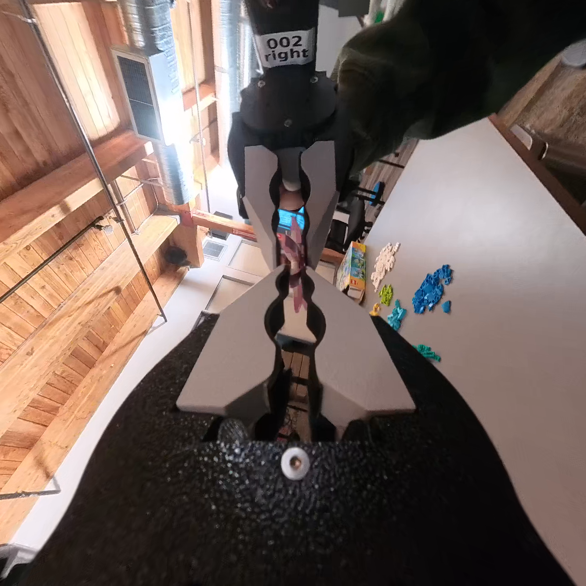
The point at <153, 118> sits 7.8 ft from the camera.
The depth at the point at <360, 409> is 0.2 ft.
The vector from the point at <549, 537> to the point at <0, 334> has a length of 12.0 ft.
The photo places the point at <104, 347> at a depth of 12.4 ft.
The range from the camera to the point at <184, 92> is 12.9 ft.
From the lens, the point at <549, 537> is about 0.7 ft away.
The distance from the camera to the point at <99, 49> is 8.1 ft.
Measured from the camera, the point at <0, 334> is 7.6 ft away.
